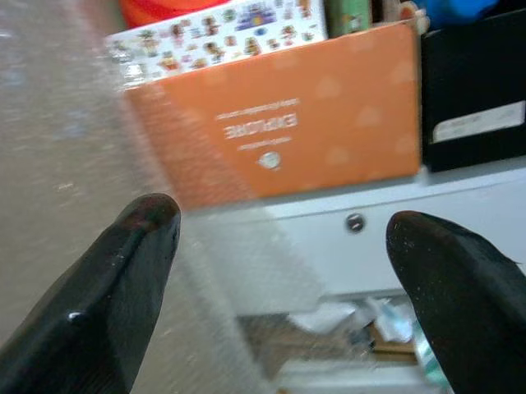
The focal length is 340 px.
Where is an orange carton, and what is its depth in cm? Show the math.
Location: (315, 116)
Endpoints: (267, 54), (300, 191)
Apparent size = sqrt((300 - 267)**2 + (191 - 54)**2) = 141 px
True size ~ 13.5 cm
Distance from the camera = focal length * true size / apparent size = 340 * 13.5 / 141 = 32.6 cm
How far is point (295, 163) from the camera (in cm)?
33.4
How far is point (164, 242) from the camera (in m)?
0.086
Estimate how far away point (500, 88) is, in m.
0.272
